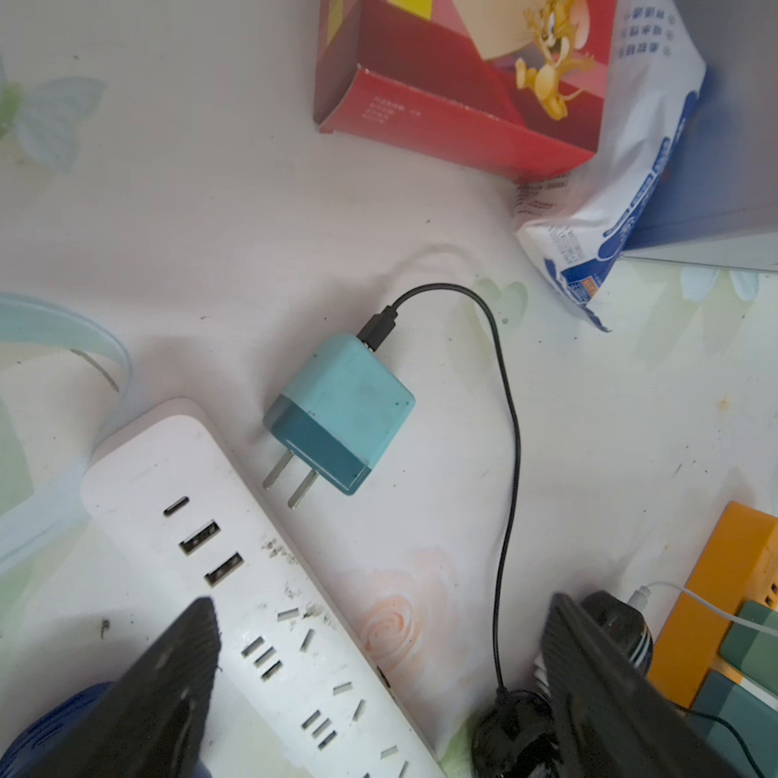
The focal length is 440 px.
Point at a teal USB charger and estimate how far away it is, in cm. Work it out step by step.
Pixel: (336, 417)
Opposite edges: (288, 383), (380, 456)
Span in the image = sqrt((380 - 288)^2 + (456 - 383)^2) = 117 px
Real span: about 4.4 cm
Depth = focal length * real span / span in the image = 440 * 4.4 / 117 = 16.5 cm
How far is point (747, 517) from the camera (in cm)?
30.9
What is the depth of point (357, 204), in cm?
18.0
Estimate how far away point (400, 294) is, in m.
0.193
